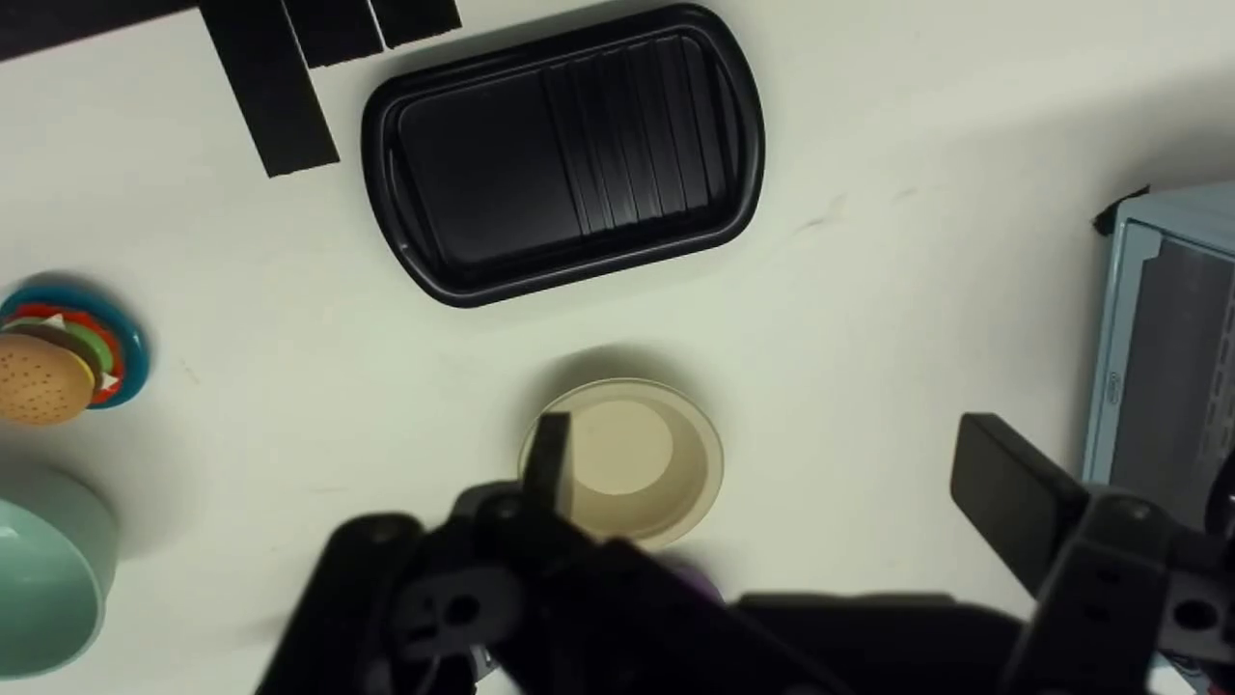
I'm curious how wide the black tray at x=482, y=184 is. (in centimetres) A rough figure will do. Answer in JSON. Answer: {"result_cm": 16}
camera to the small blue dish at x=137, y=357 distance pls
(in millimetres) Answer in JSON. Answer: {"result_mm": 509}
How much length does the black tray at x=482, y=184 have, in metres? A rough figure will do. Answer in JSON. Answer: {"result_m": 0.26}
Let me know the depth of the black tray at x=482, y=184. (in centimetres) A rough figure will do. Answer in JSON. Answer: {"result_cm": 48}
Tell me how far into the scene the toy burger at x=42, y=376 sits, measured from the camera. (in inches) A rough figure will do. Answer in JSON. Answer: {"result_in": 18}
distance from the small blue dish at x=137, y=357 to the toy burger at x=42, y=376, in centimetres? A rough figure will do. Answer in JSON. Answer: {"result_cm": 6}
